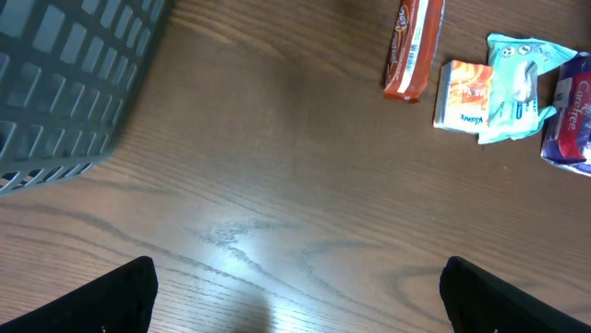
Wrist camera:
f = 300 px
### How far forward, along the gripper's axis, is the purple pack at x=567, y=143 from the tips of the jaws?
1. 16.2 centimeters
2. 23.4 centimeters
2. 23.4 centimeters

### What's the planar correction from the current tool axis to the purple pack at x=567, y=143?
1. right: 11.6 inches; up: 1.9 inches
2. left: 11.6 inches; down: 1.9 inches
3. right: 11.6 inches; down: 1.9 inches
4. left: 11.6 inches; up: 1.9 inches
3. right: 11.6 inches; down: 1.9 inches

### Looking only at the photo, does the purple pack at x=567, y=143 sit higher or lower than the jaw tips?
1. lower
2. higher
2. higher

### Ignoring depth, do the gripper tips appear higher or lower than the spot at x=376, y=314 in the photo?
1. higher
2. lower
1. higher

